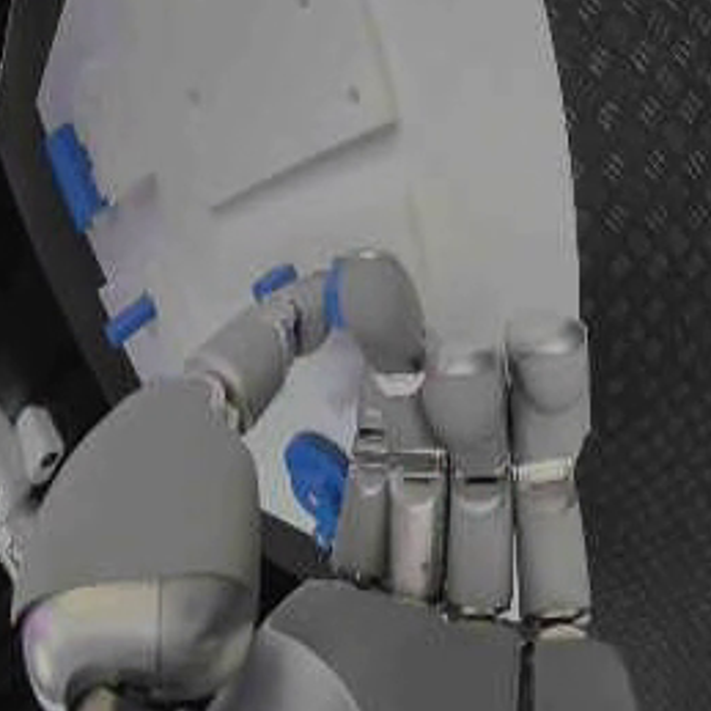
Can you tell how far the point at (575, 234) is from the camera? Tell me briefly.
The camera is separated from the point at (575, 234) by 10.0 cm.
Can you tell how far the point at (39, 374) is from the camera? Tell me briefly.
The camera is separated from the point at (39, 374) by 55.2 cm.
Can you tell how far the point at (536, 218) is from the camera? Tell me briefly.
The camera is separated from the point at (536, 218) by 10.4 cm.
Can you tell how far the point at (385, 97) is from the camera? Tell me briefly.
The camera is separated from the point at (385, 97) by 10.5 cm.
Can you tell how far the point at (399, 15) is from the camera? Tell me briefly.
The camera is separated from the point at (399, 15) by 9.6 cm.
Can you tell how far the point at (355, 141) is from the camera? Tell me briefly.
The camera is separated from the point at (355, 141) by 12.3 cm.
